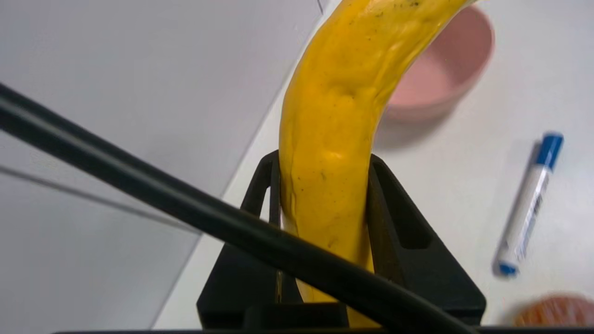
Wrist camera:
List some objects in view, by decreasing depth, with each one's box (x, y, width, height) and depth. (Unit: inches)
1. pink bowl: [386, 6, 109, 116], 14.5 in
2. blue and white marker: [497, 133, 66, 143], 10.6 in
3. brown round food: [515, 296, 79, 31], 8.5 in

